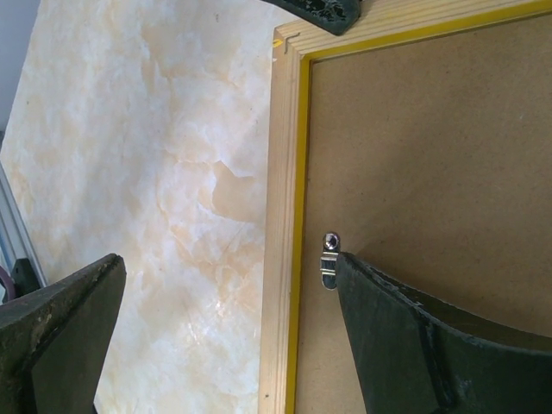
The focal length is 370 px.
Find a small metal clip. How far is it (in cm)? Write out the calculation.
Position in the image: (332, 241)
Edge pixels: (326, 288), (332, 232)
Apparent size = sqrt((332 - 326)^2 + (288 - 232)^2) = 56 px
True size: about 2.4 cm
Depth = focal length * true size / apparent size = 370 * 2.4 / 56 = 15.9 cm
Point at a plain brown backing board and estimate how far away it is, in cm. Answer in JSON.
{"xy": [456, 176], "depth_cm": 12.8}
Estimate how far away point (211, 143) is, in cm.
21.7
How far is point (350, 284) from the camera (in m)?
0.133
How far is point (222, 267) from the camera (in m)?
0.214
